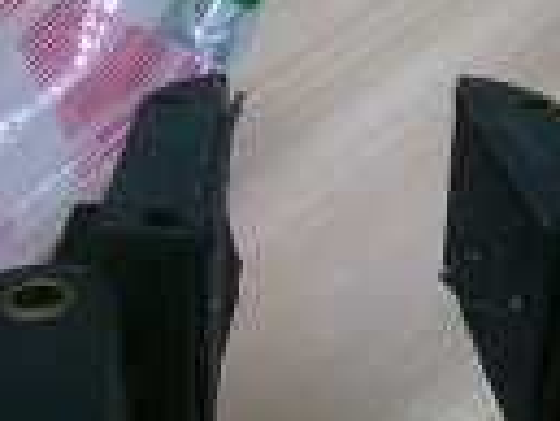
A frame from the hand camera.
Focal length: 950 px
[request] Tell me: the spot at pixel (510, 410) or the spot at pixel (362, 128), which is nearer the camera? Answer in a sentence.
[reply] Comparing the spot at pixel (510, 410) with the spot at pixel (362, 128), the nearer to the camera is the spot at pixel (510, 410).
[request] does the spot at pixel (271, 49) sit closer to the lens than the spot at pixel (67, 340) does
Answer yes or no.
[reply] No.
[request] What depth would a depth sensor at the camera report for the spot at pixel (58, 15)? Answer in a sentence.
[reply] From the viewpoint of this photo, the spot at pixel (58, 15) is 148 mm away.
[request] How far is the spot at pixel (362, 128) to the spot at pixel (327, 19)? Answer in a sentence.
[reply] The spot at pixel (362, 128) and the spot at pixel (327, 19) are 39 mm apart.
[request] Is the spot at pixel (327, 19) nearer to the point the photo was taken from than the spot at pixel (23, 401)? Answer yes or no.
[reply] No.
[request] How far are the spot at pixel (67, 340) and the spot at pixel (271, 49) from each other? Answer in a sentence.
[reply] The real-world distance between the spot at pixel (67, 340) and the spot at pixel (271, 49) is approximately 175 mm.
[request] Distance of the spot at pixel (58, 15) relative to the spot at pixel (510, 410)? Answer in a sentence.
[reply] In the real scene, the spot at pixel (510, 410) and the spot at pixel (58, 15) are separated by 94 mm, point to point.
